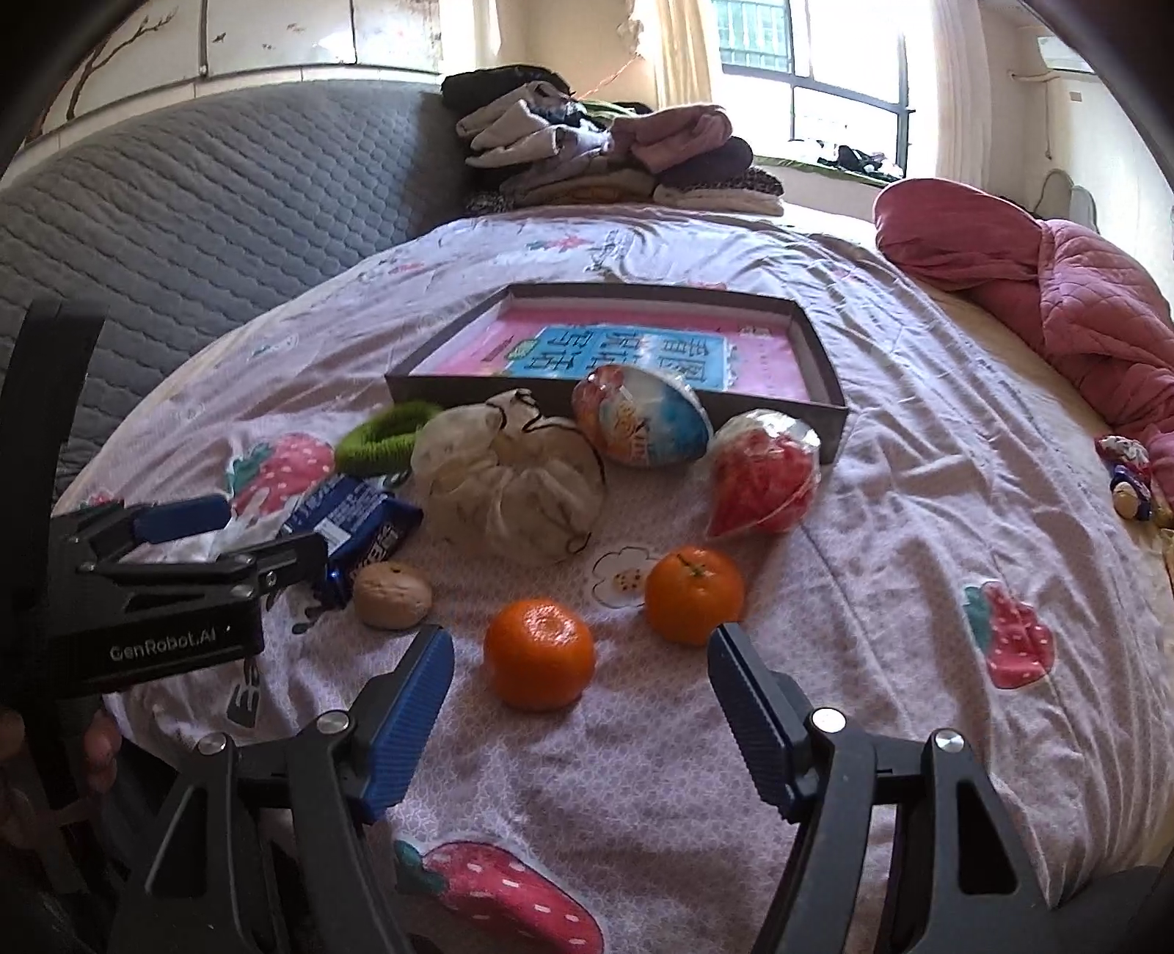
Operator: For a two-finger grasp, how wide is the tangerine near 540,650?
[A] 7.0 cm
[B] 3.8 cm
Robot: B
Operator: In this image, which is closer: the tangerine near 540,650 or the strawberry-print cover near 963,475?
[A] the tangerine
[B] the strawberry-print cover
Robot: A
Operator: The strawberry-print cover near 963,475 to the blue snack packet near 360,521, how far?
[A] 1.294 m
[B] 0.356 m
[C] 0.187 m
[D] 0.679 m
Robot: B
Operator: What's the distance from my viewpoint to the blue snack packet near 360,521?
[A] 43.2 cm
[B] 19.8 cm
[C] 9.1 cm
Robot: B
